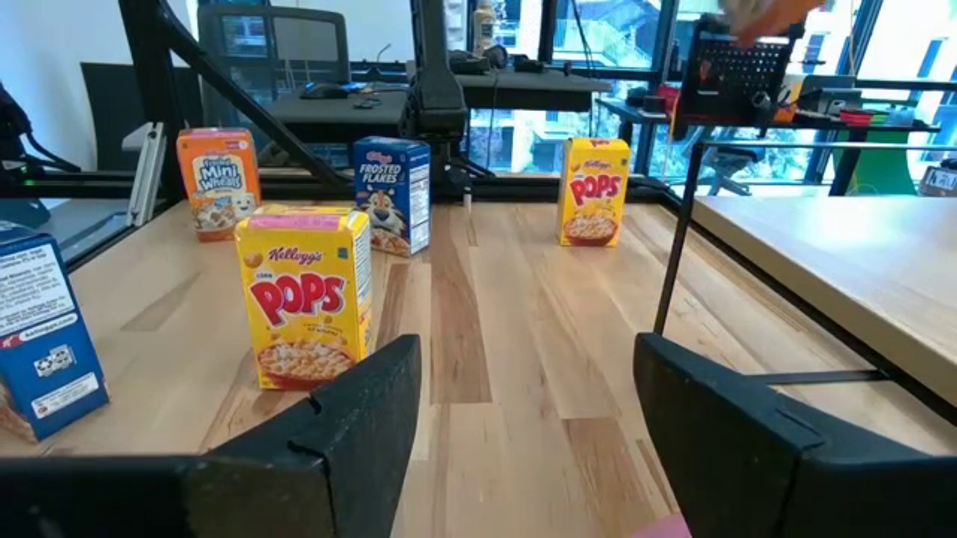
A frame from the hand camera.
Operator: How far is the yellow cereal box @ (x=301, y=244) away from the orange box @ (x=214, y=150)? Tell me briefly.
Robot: Around 0.323 m.
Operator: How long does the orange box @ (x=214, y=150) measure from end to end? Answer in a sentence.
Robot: It's 0.126 m long.
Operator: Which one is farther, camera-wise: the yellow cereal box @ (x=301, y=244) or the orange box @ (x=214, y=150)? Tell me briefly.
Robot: the orange box
